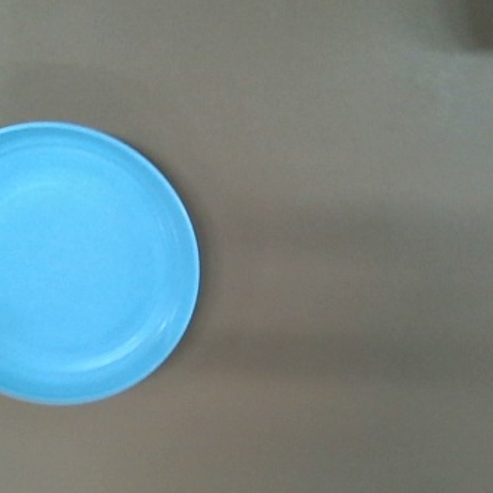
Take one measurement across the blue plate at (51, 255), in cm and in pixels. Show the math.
Physical span ≈ 19.9 cm
Edges: (52, 123), (52, 403)
Span in pixels = 403 − 123 = 280 px
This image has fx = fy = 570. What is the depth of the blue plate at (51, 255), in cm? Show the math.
Depth = focal length × physical span / span in pixels = 570 × 19.9 / 280 = 40.5 cm
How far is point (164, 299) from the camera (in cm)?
40.7
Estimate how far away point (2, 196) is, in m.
0.38
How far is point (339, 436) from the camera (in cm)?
46.3
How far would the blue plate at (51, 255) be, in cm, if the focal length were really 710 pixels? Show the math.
Depth = focal length × physical span / span in pixels = 710 × 19.9 / 280 = 50.5 cm
